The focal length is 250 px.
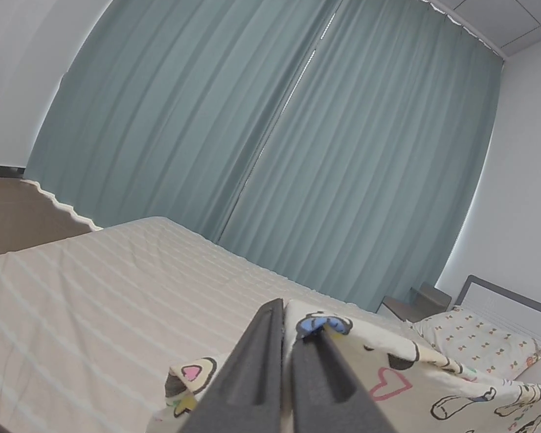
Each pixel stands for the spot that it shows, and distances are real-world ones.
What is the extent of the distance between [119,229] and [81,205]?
3.310ft

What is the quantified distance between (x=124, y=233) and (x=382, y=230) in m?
1.542

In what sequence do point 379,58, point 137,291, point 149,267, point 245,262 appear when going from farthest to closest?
point 379,58 → point 245,262 → point 149,267 → point 137,291

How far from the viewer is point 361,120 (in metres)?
1.581

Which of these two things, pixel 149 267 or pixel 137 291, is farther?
pixel 149 267

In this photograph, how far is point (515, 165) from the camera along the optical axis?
1.323 m

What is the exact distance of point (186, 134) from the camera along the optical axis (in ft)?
5.092

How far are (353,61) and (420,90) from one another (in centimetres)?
57.7

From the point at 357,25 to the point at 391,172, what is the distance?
1142mm

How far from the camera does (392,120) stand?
1.588m

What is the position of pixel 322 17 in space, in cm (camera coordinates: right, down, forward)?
(36.9, -143.6, 146.4)

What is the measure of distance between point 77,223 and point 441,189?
8.817 ft

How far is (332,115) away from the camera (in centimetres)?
156.9

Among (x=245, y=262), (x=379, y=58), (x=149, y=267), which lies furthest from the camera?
(x=379, y=58)

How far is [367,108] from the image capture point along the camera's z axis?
1.571m

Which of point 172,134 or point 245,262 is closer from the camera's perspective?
point 245,262

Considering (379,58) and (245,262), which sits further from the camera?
(379,58)

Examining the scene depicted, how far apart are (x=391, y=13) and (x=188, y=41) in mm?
1612

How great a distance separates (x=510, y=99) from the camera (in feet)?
4.757

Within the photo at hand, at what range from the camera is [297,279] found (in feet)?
5.558

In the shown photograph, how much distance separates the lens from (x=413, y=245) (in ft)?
5.653

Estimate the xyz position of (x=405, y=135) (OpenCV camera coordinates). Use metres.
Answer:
(0.969, -0.558, 1.603)

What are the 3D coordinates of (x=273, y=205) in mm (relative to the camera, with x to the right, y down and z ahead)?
(20, -71, 1630)
